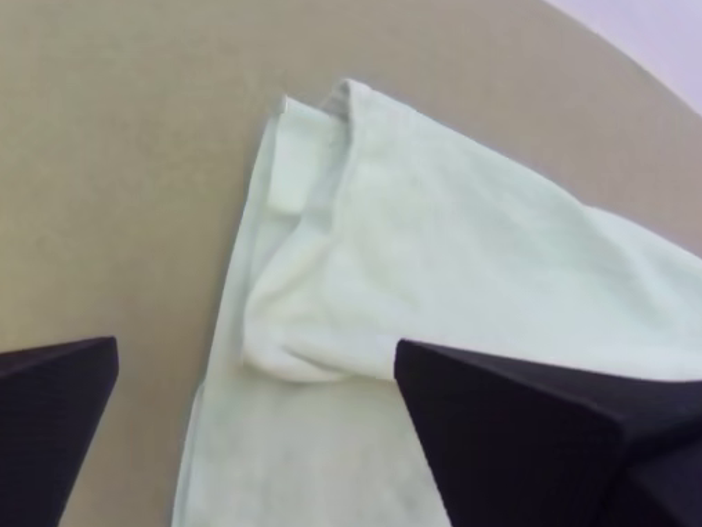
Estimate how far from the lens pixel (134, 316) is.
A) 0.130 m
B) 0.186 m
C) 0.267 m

B) 0.186 m

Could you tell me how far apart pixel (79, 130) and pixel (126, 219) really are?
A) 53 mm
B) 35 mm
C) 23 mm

A) 53 mm

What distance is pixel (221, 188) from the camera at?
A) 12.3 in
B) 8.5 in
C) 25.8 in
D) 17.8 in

B) 8.5 in

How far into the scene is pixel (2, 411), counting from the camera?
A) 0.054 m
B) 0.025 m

A) 0.054 m

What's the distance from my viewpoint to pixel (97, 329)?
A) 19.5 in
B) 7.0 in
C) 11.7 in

B) 7.0 in

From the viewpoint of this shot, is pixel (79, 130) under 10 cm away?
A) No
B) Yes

A) No

